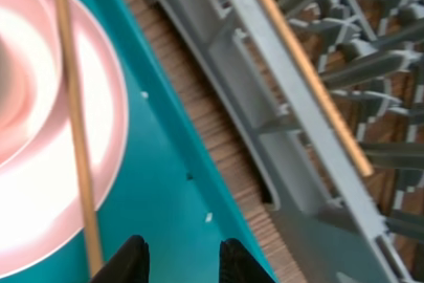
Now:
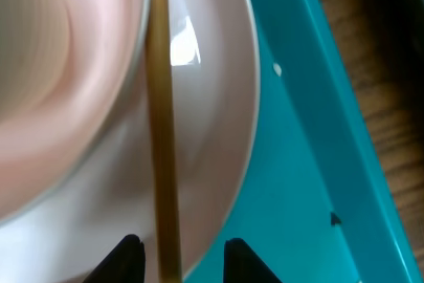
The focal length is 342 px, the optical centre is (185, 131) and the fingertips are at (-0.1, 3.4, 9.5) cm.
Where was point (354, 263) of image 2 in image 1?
[204, 201]
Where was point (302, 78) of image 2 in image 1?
[158, 99]
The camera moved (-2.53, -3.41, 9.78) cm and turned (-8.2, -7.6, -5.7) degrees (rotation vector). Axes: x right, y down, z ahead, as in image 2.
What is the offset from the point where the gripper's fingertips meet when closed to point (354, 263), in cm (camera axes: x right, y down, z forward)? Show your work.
Match in image 1: (204, 201)
Lens distortion: small
With the camera's turn undone = (204, 201) rotated by (8.2, 7.6, 5.7) degrees = (245, 156)
Disparity in x = 245 - 354 = -109 px
Pixels from centre = 245 - 185 = 60 px
Depth = (focal length * move right - pixels from centre * move ahead) / disparity = (342 * (-2.53) - 60 * 9.78) / (-109) = (-865.26 - 586.8) / (-109) = -1452.06 / (-109) = 13.3 cm
Right of the camera = (x - centre x) * depth / focal length = (354 - 185) * 13.3 / 342 = 6.6 cm
Down from the camera = (y - centre y) * depth / focal length = (263 - 131) * 13.3 / 342 = 5.1 cm
Offset = (right, down, depth) - fingertips = (6.6, 5.1, 13.3) - (-0.1, 3.4, 9.5) = (6.7, 1.7, 3.8) cm
Would closing now pinch that exact spot? no
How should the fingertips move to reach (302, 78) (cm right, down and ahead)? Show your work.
Match in image 1: (158, 99)
Lens distortion: small
With the camera's turn undone = (158, 99) rotated by (8.2, 7.6, 5.7) degrees = (209, 48)
Disparity in x = 209 - 302 = -93 px
Pixels from centre = 209 - 185 = 24 px
Depth = (focal length * move right - pixels from centre * move ahead) / disparity = (342 * (-2.53) - 24 * 9.78) / (-93) = (-865.26 - 234.72) / (-93) = -1099.98 / (-93) = 11.8 cm
Right of the camera = (x - centre x) * depth / focal length = (302 - 185) * 11.8 / 342 = 4.0 cm
Down from the camera = (y - centre y) * depth / focal length = (78 - 131) * 11.8 / 342 = -1.8 cm
Offset = (right, down, depth) - fingertips = (4.0, -1.8, 11.8) - (-0.1, 3.4, 9.5) = (4.1, -5.2, 2.3) cm
Would closing now pinch that exact spot? no
